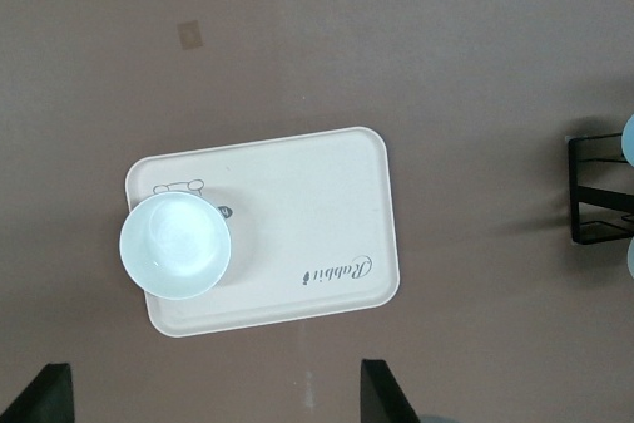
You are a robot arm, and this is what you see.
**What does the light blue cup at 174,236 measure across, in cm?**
Maybe 12.0 cm.

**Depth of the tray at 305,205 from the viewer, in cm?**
Estimated at 57.9 cm.

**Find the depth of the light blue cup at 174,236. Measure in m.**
0.561 m from the camera.

